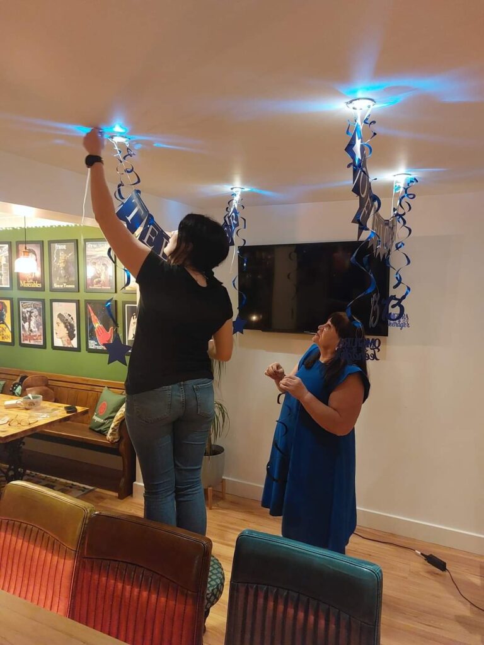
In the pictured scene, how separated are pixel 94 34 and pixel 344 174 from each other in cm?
162

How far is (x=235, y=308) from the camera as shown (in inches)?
139

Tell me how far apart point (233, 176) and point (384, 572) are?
247cm

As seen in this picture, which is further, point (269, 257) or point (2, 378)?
point (2, 378)

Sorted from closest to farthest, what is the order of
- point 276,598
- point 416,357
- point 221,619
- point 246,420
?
point 276,598, point 221,619, point 416,357, point 246,420

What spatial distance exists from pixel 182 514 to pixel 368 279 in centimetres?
199

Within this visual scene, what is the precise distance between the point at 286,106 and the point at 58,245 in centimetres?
349

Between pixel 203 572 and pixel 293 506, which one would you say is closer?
pixel 203 572

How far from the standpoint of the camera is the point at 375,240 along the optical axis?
1.82 metres

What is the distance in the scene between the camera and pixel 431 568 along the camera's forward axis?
2699 millimetres

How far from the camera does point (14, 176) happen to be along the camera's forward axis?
212 centimetres

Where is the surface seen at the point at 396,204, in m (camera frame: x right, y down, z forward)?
(1.03, -0.79, 2.94)

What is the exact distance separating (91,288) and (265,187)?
2249 mm

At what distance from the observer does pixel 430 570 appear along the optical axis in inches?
105

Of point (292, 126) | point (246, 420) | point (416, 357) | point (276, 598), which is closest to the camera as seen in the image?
point (276, 598)

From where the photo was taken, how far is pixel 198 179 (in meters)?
2.50

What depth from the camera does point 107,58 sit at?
1144 mm

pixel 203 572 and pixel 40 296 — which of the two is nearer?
pixel 203 572

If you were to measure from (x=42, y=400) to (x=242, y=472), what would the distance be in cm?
187

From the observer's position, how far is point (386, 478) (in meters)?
3.11

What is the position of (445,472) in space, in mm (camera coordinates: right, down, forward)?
(1359, 1005, 2941)

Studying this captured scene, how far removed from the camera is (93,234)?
4.10 meters

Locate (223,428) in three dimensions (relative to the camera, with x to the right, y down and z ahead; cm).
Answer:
(-15, 88, 363)
